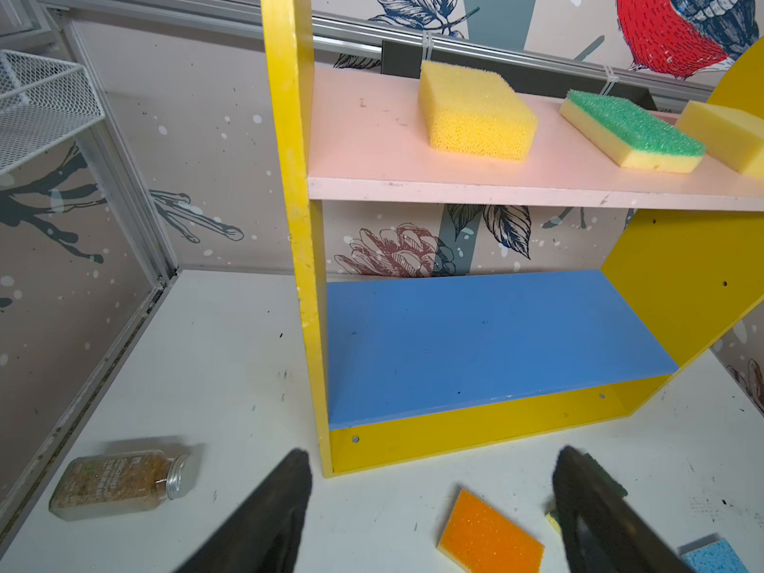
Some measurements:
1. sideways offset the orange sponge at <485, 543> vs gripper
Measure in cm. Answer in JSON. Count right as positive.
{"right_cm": 7.0}
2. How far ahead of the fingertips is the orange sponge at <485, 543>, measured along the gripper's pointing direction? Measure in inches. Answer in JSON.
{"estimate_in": 6.2}
